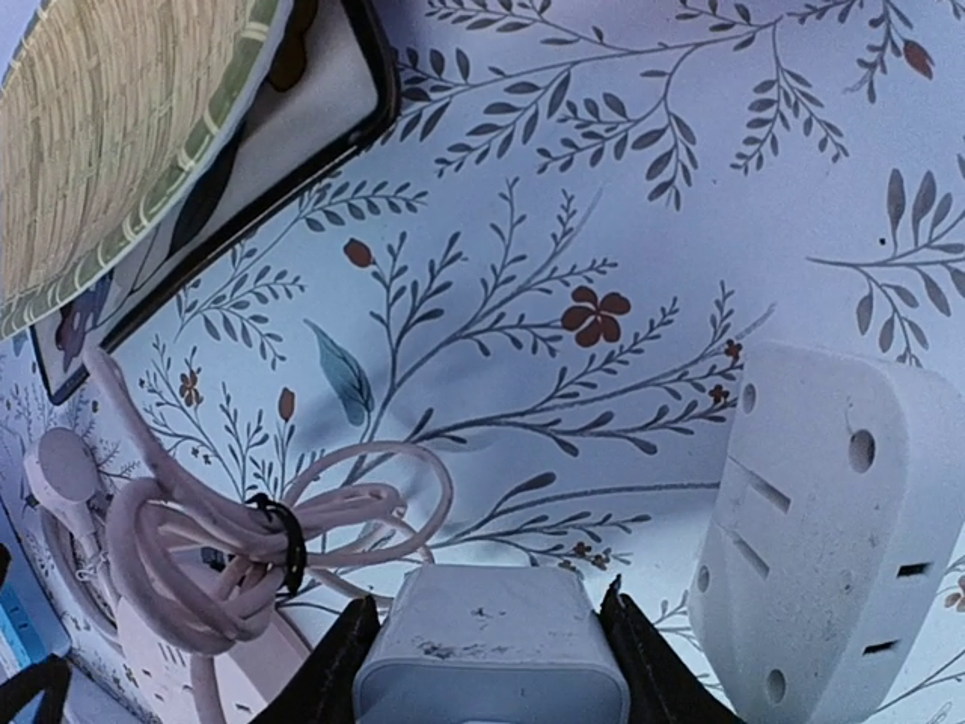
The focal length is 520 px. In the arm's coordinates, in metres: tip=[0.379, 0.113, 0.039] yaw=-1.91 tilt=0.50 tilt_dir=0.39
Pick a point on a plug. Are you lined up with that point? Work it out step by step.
Plug: at (490, 650)
Spot straight below the gripper: (491, 622)
Gap right in the picture ≈ 0.007 m
Gap up in the picture ≈ 0.008 m, ignoring height (the point only appears below the landing spot because of the viewpoint)
Picture right, in the arm's axes = (cos(yaw), sin(yaw)) = (cos(-1.91), sin(-1.91)) = (-0.333, -0.943)
Picture up, in the arm's axes = (-sin(yaw), cos(yaw)) = (0.943, -0.333)
Move = gap right × picture right + gap up × picture up = 0.007 × (-0.333, -0.943) + 0.008 × (0.943, -0.333) = (0.005, -0.009) m
Target = tip + move = (0.379, 0.113) + (0.005, -0.009) = (0.384, 0.104) m
Length of the move = √(0.005² + (-0.009)²) = 0.010 m
Lined up (within 0.02 m)? 0.010 < 0.02, so yes
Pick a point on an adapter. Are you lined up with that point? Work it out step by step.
Adapter: at (831, 528)
Spot straight below the gripper: (491, 622)
Gap right in the picture ≈ 0.056 m
Gap up in the picture ≈ 0.029 m
Picture right, in the arm's axes = (cos(yaw), sin(yaw)) = (cos(-1.91), sin(-1.91)) = (-0.333, -0.943)
Picture up, in the arm's axes = (-sin(yaw), cos(yaw)) = (0.943, -0.333)
Move = gap right × picture right + gap up × picture up = 0.056 × (-0.333, -0.943) + 0.029 × (0.943, -0.333) = (0.009, -0.062) m
Target = tip + move = (0.379, 0.113) + (0.009, -0.062) = (0.388, 0.051) m
Length of the move = √(0.009² + (-0.062)²) = 0.063 m
Lined up (within 0.02 m)? 0.063 ≥ 0.02, so no
